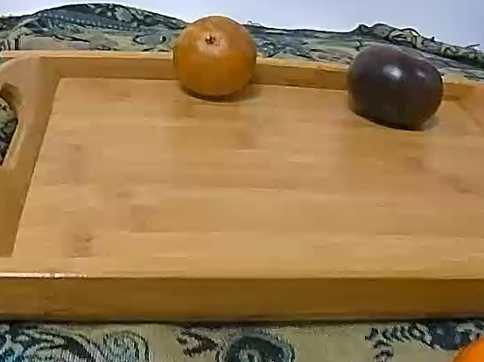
Q1. Suppose someone pokes the dark purple fruit at (x=394, y=87) so it slides left in the picture; does it go toward the centre or away from the centre of the frame?
(A) away from the centre (B) toward the centre
A1. (B)

Q2. If you number the objects in this photo along a horizontal line so that the brownish-orange fruit at (x=214, y=56) gets a smaller number than the dark purple fruit at (x=394, y=87), do you start counting from the right or left?
(A) left (B) right
A2. (A)

